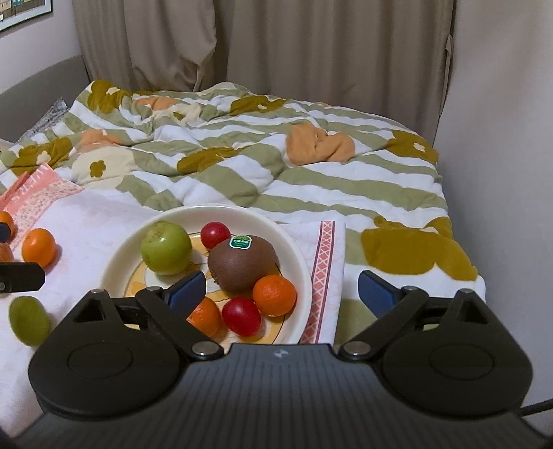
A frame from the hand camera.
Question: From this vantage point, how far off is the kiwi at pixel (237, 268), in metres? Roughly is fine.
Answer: 0.21

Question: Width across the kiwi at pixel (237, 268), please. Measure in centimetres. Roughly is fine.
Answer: 6

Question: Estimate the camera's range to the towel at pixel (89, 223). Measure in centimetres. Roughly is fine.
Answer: 30

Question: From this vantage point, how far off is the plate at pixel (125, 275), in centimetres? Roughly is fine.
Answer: 23

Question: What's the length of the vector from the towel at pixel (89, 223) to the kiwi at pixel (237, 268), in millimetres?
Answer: 254

